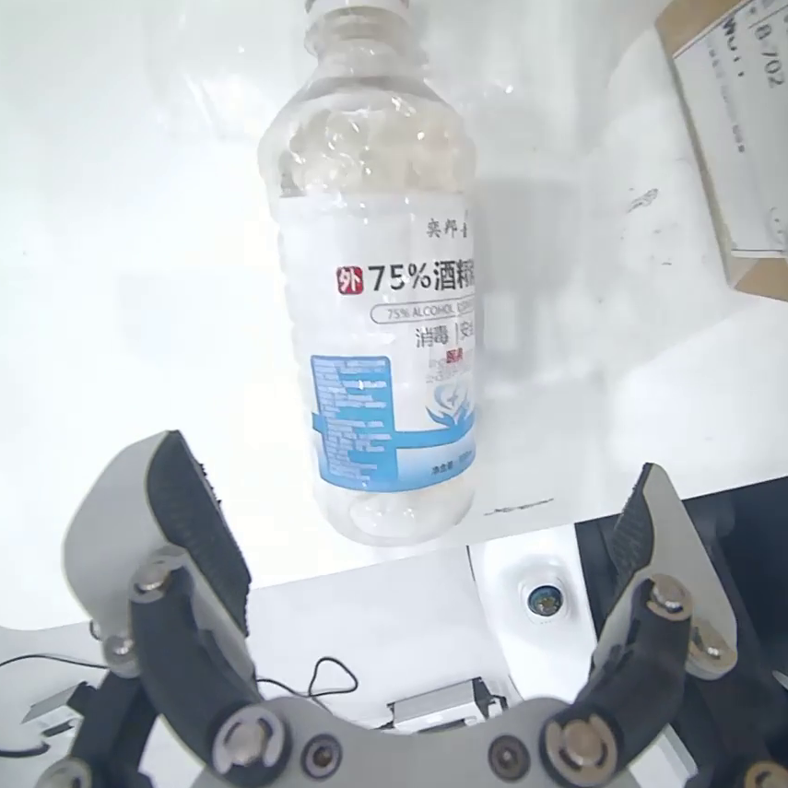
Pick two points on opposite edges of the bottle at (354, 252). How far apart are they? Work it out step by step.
Actual size ≈ 5.9 cm
Endpoints: (280, 265), (473, 232)
Size in pixels = √((473 − 280)² + (265 − 232)²) = 196 px
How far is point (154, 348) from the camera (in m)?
0.185
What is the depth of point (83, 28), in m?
0.137
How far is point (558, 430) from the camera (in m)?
0.203
